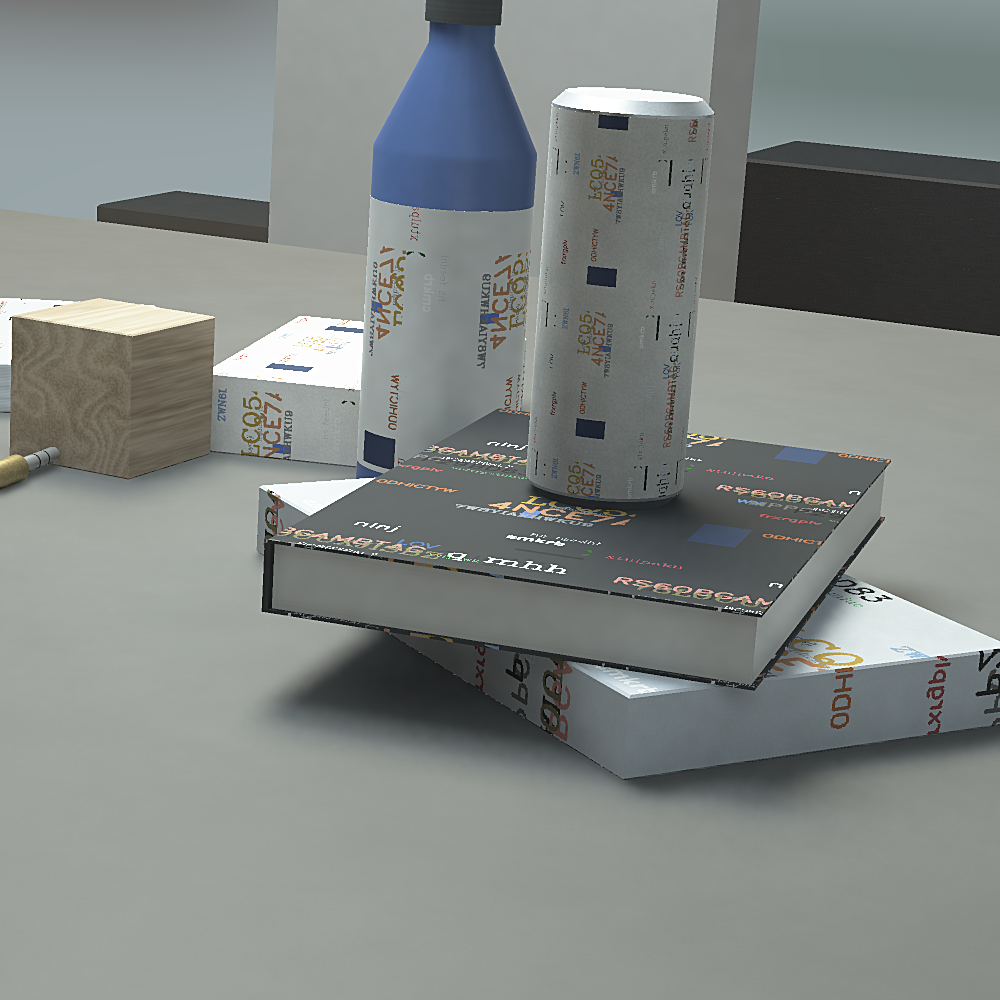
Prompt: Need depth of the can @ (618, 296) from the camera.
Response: 795mm

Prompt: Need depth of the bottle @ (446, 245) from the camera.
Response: 961mm

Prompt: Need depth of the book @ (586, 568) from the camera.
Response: 745mm

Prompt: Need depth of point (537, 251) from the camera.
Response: 2254mm

